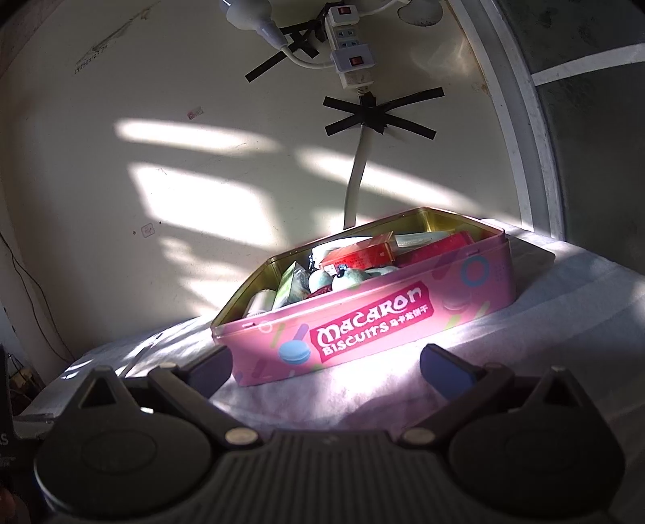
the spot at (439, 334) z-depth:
10 inches.
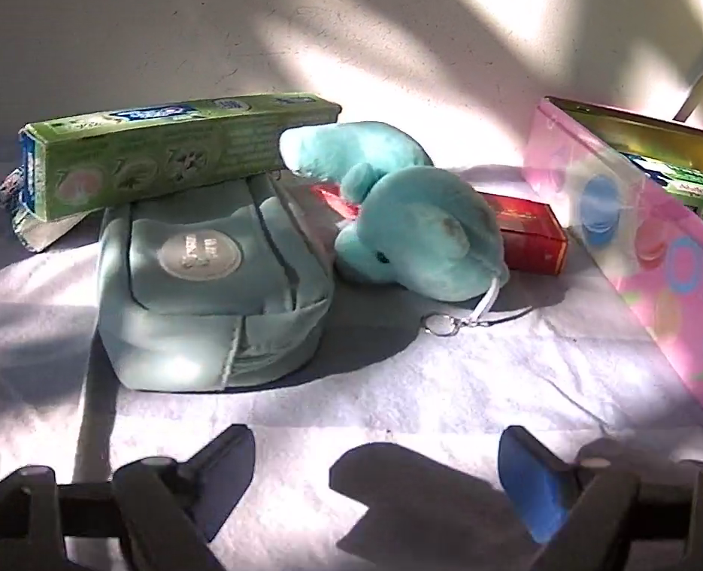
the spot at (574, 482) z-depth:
4 inches.
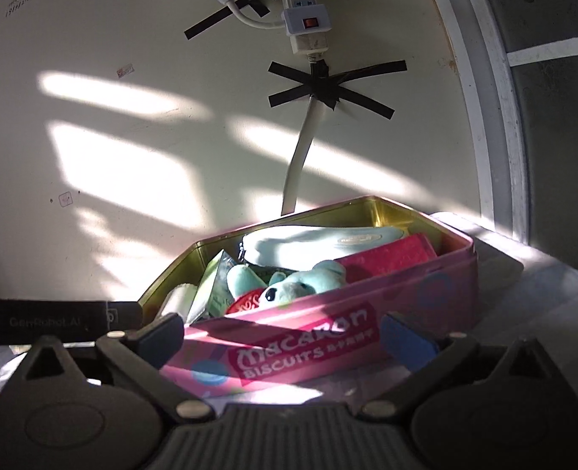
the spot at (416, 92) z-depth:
18 inches.
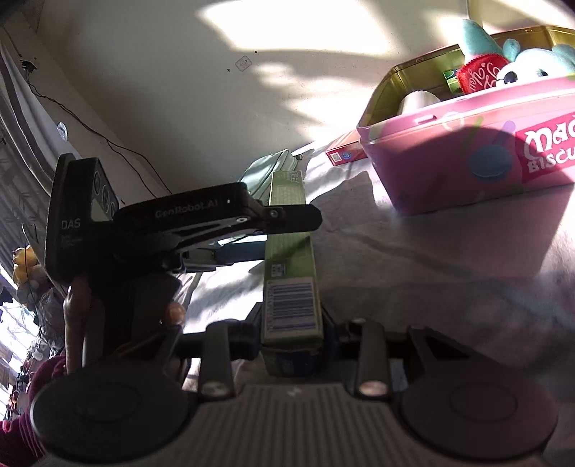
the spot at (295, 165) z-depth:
17 inches.
